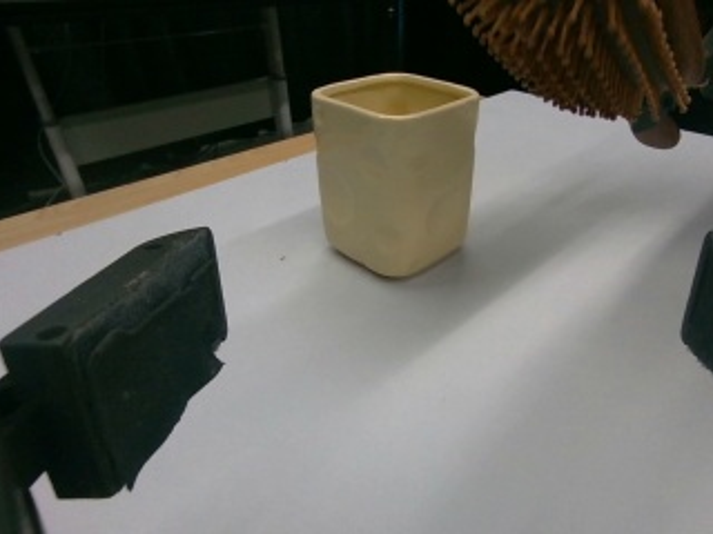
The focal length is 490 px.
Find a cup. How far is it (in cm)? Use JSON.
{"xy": [393, 119], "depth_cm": 25.2}
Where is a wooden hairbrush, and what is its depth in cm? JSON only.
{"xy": [611, 56], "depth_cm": 19.6}
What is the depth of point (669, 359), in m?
0.267
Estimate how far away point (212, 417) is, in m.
0.227
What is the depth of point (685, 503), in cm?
19.9
